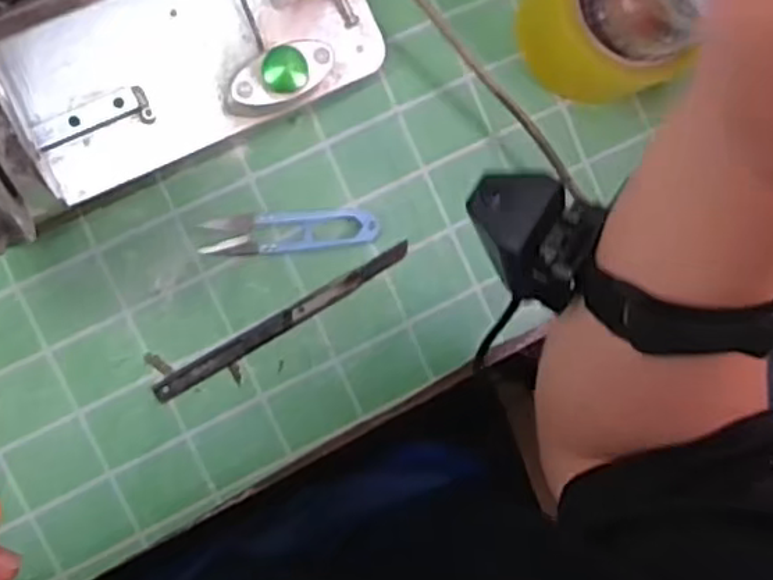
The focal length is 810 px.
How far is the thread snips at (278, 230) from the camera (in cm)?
46.3
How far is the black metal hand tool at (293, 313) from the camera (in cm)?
46.6
